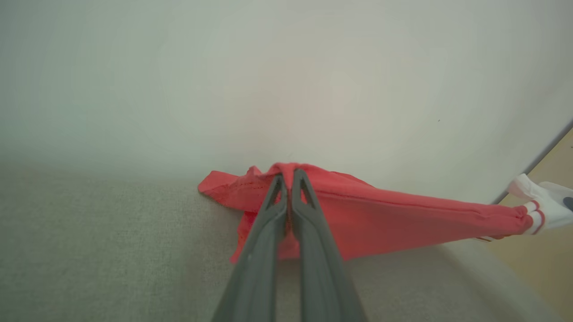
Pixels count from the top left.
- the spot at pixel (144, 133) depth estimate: 0.348 m
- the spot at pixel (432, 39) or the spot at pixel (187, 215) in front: the spot at pixel (187, 215)
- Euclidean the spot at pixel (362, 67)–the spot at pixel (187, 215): 0.403 m
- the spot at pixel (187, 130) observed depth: 0.370 m
